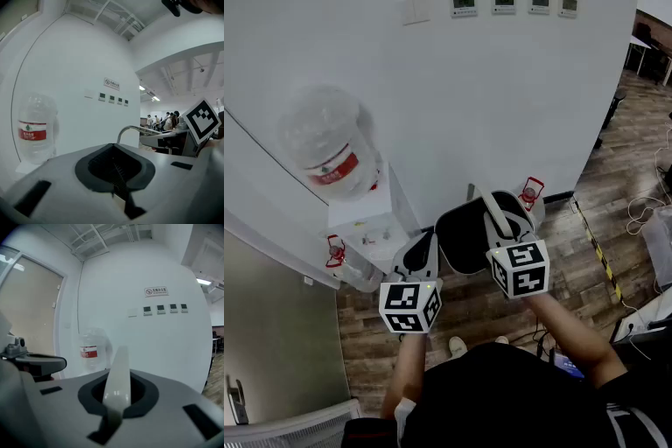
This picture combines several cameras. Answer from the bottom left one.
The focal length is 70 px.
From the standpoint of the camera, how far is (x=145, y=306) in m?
0.599

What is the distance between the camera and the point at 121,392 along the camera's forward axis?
0.050 metres

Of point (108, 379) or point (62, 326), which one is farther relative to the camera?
point (62, 326)

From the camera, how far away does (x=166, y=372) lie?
0.489 meters

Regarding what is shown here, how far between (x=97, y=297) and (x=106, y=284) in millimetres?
234

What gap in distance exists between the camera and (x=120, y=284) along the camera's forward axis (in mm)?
723

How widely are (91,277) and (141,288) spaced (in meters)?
0.954

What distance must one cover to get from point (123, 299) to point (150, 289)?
32.8cm

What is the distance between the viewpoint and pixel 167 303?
494 millimetres

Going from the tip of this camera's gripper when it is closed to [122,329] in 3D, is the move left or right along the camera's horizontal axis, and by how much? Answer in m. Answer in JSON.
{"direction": "right", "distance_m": 0.109}

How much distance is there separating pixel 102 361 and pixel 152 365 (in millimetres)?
498

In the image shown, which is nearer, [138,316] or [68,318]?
[138,316]

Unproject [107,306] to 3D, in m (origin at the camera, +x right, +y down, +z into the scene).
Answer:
(-0.061, -0.361, 0.789)

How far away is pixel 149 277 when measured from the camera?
55.9 cm

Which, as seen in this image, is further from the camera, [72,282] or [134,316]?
[72,282]

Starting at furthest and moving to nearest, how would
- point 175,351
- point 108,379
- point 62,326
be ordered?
point 62,326 → point 175,351 → point 108,379

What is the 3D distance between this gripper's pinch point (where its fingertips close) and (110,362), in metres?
0.696

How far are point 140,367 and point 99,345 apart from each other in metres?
0.466

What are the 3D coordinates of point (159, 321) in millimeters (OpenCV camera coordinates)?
(457, -142, 537)

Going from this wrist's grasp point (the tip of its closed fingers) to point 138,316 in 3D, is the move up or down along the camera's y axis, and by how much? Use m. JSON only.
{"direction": "up", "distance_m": 0.256}

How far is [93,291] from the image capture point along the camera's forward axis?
912mm

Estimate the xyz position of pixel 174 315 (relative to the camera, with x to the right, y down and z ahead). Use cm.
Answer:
(60.4, -20.4, 46.8)

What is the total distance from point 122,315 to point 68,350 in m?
1.031

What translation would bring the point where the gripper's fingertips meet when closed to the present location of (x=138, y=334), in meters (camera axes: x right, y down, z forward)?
(0.262, -0.062, 0.518)

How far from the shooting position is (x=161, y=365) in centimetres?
51.5

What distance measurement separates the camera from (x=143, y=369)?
1.936ft

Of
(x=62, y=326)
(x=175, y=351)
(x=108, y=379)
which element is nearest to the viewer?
(x=108, y=379)
